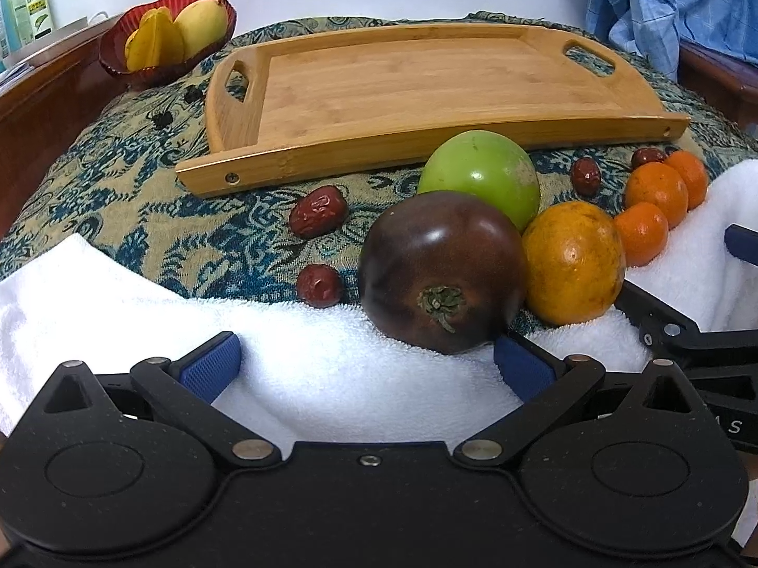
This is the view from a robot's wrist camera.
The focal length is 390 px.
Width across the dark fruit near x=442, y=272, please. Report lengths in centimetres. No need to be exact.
Approximately 6 cm
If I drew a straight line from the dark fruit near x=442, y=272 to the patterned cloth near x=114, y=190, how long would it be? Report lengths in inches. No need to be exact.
Approximately 10 in
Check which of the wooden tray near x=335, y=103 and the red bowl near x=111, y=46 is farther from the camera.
The red bowl
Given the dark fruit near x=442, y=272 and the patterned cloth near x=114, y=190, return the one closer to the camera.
The dark fruit
